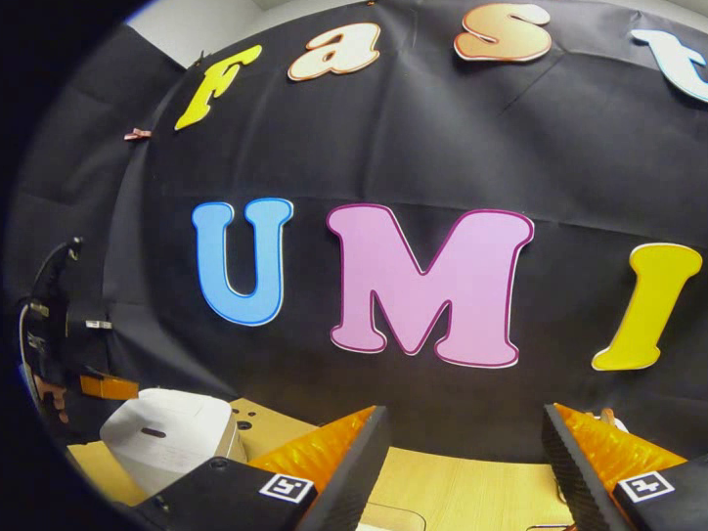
Distance of point 655,195 from the lens?
13.0 inches

Which sits closer to the camera, point 197,366 or the table at 467,502, in this frame?
the table at 467,502

Point 571,287 is how far from the camera?
16.2 inches

Do you think point 257,363 or point 286,257 is closer to the camera?
point 286,257

Estimate the real-world distance between the table at 467,502 and point 286,257.
26.0 inches

From where this photo was taken, how far away is point 298,210?
23.6 inches

